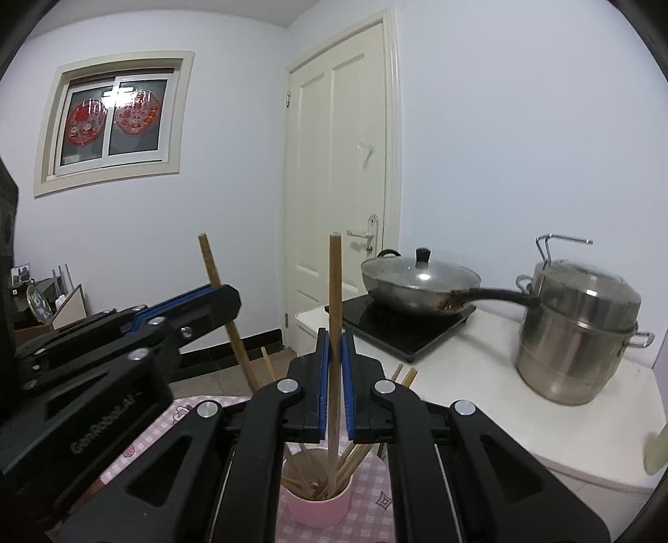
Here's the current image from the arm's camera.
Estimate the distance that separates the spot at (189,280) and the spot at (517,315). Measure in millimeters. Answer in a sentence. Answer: The 3D distance between the spot at (189,280) and the spot at (517,315) comes to 1665 millimeters.
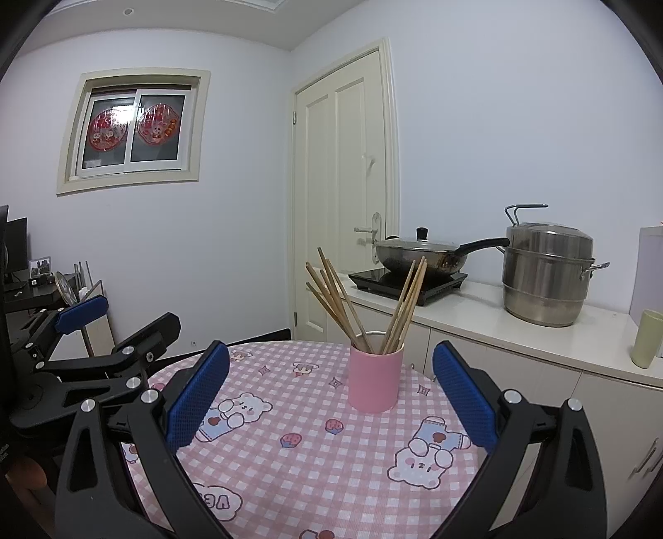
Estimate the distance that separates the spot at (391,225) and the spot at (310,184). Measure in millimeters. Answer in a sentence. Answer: The 3D distance between the spot at (391,225) and the spot at (310,184) comes to 706 millimeters.
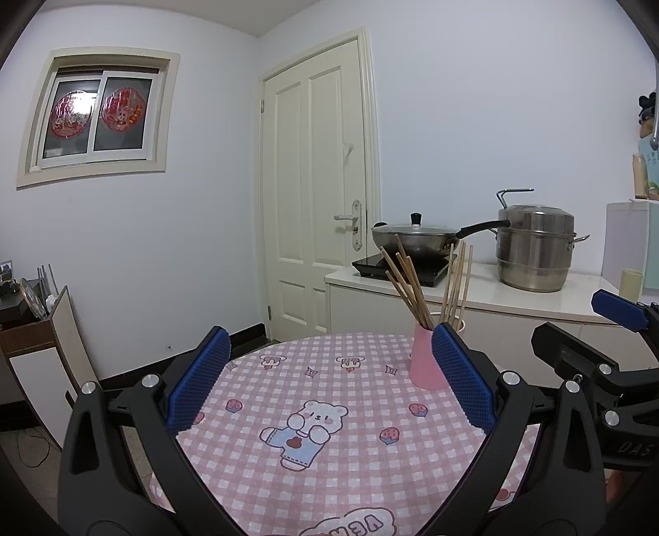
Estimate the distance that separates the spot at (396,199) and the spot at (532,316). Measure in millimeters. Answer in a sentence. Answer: The 3D distance between the spot at (396,199) and the spot at (532,316) comes to 813 millimeters.
